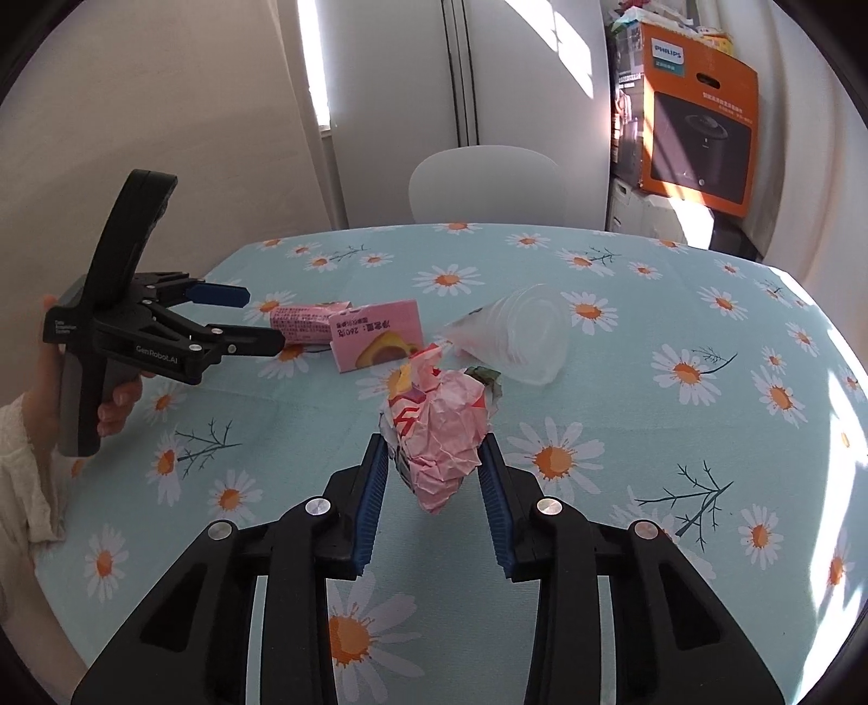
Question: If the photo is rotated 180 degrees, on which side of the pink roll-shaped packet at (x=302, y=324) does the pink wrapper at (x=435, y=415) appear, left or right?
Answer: left

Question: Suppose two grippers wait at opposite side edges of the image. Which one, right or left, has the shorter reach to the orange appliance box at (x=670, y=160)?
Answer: right

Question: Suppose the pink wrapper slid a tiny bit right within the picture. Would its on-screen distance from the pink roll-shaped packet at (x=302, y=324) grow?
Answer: yes

